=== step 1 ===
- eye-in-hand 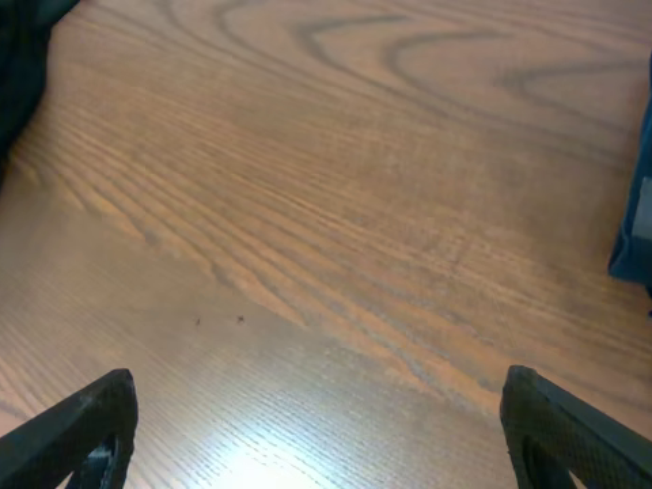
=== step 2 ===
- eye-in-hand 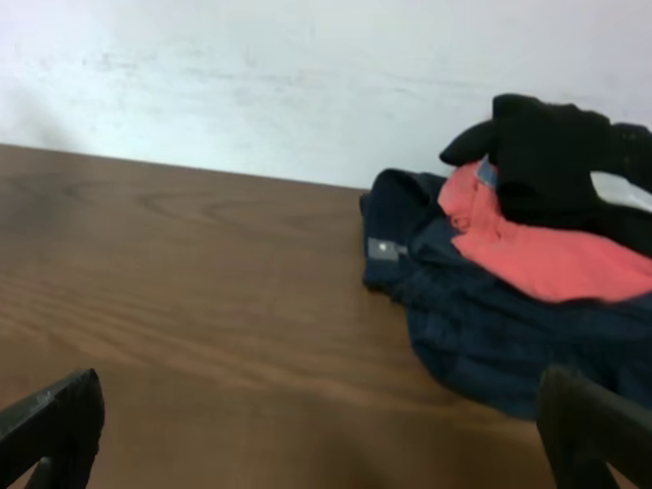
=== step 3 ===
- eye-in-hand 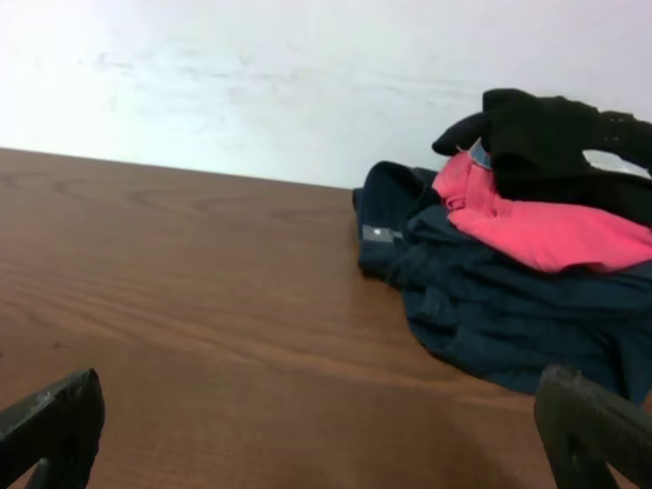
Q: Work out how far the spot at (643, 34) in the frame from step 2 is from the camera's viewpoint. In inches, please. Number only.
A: 18.4
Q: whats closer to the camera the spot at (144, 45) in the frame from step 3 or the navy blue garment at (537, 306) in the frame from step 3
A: navy blue garment at (537, 306) in the frame from step 3
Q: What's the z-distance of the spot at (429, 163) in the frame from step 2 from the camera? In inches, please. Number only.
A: 23.1
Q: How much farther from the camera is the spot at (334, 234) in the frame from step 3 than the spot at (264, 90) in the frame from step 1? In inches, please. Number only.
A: 3.7
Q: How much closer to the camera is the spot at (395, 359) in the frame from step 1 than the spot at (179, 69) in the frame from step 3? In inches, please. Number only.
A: 10.7
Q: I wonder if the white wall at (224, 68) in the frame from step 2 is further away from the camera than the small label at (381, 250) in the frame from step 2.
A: yes
